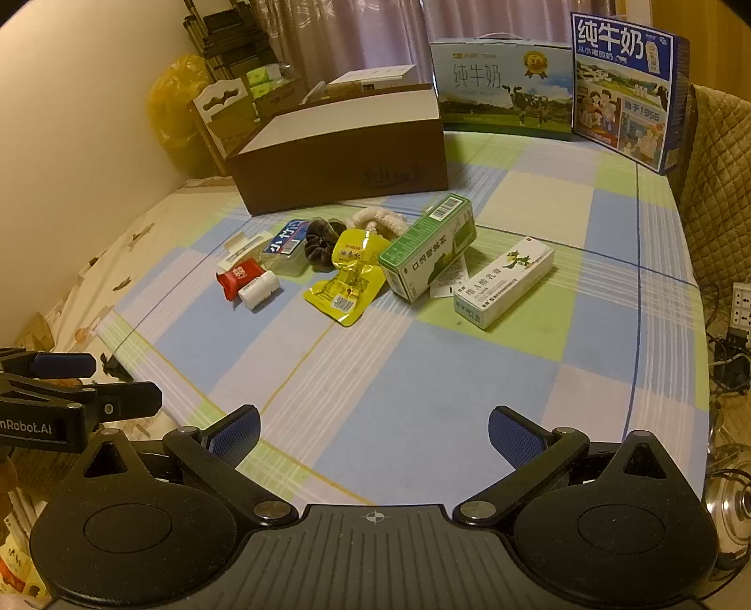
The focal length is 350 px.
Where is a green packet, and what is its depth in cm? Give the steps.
Pixel: (342, 297)
Edges: (327, 315), (377, 234)
Size in pixels = sqrt((377 - 327)^2 + (315 - 234)^2) = 95 px
True size ≈ 10.5 cm
Distance from the camera = focal length * true size / size in pixels = 350 * 10.5 / 95 = 38.7 cm
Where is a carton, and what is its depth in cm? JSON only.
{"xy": [504, 85], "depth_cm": 52.3}
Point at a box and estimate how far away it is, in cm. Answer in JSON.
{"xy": [428, 246], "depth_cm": 33.3}
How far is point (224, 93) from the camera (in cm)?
134.0
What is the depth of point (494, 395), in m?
0.276
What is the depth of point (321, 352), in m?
0.342
